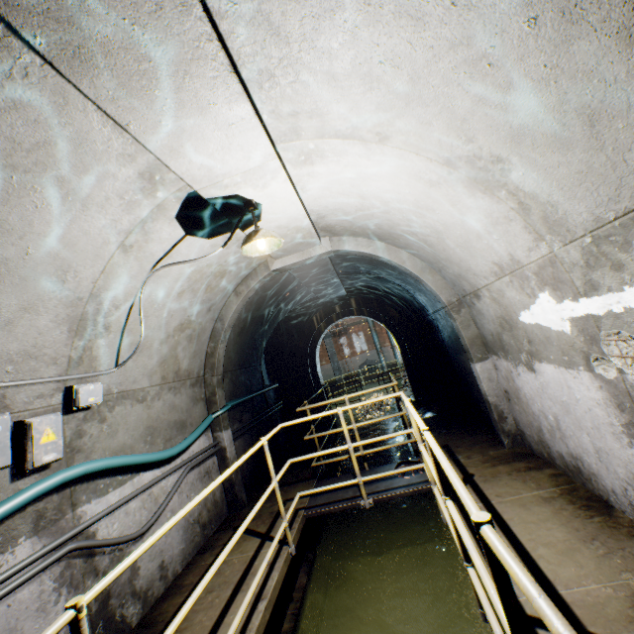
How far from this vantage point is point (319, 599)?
393cm

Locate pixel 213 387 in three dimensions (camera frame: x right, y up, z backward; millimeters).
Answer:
(-1748, -1196, -5352)

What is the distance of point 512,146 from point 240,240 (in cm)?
329

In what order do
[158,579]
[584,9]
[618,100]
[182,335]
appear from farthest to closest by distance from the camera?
[182,335], [158,579], [618,100], [584,9]

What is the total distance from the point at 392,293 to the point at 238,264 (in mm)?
5226

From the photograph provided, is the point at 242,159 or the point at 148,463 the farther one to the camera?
the point at 148,463

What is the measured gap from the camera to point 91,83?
1.73m

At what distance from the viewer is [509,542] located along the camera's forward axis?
274 cm

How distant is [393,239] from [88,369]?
4120 millimetres

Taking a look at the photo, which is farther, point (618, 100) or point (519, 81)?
point (519, 81)

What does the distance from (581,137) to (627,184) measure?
324 millimetres

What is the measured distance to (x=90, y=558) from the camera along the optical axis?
287cm

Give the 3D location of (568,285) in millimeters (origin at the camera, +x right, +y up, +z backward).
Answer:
(1875, 233, -2367)

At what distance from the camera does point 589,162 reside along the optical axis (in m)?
1.66

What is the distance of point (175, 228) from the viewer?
3.36 metres

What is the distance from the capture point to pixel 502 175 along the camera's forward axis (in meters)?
2.21

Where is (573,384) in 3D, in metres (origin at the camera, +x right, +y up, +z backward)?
(2.27, -0.60, -2.80)

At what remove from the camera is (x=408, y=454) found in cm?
814

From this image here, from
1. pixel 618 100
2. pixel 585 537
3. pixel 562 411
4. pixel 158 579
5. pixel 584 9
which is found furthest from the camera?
pixel 158 579

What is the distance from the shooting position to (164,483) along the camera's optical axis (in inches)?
157

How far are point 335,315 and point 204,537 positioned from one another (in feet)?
28.8

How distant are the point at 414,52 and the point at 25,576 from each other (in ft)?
14.1

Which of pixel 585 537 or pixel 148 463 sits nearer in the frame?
pixel 585 537
